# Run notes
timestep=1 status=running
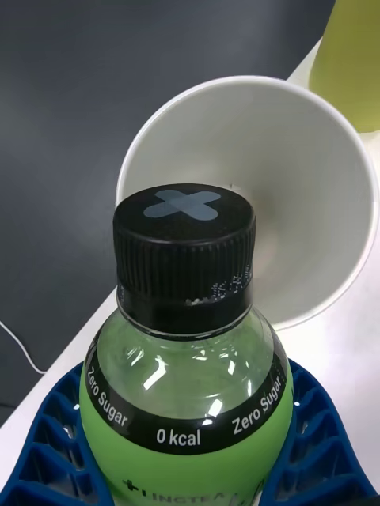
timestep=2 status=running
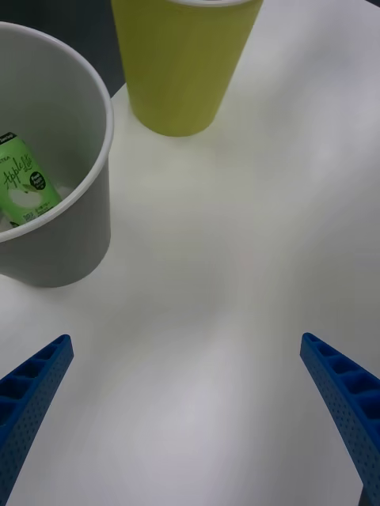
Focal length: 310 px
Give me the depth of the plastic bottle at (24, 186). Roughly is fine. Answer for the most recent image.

1 ft.

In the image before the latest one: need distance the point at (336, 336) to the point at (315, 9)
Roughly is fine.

Close to 4 ft.

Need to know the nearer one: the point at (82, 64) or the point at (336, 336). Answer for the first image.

The nearer one is the point at (336, 336).

